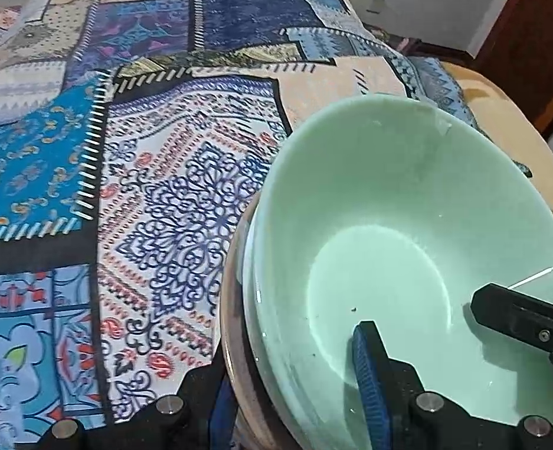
Comparing how far the brown-rimmed plate at (235, 370) and pixel (114, 18) are from the camera, the nearer is the brown-rimmed plate at (235, 370).
Of pixel (337, 150) and pixel (515, 10), the camera is closer to pixel (337, 150).
Between pixel (469, 359) and pixel (147, 29), the lens is nearest to pixel (469, 359).
Between pixel (310, 88) and pixel (502, 368), the one that comes first in depth is pixel (502, 368).
Going straight from the brown-rimmed plate at (235, 370) to pixel (147, 29) covers sixty-one centimetres.
